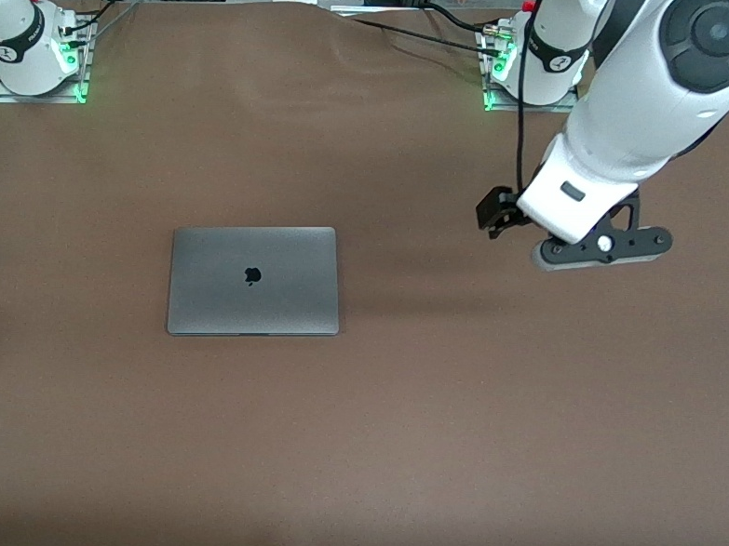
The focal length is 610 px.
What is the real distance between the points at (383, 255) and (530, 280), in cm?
27.4
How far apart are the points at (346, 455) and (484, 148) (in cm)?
66.8
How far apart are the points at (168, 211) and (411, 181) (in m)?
0.48
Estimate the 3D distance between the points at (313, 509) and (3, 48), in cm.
101.0
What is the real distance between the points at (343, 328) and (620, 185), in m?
0.63
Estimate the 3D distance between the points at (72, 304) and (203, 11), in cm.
70.3
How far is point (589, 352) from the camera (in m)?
1.08
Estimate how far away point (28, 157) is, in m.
1.21
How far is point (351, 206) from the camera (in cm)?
117.4
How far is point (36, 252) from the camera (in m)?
1.14
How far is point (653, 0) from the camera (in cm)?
42.8
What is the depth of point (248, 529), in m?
0.99
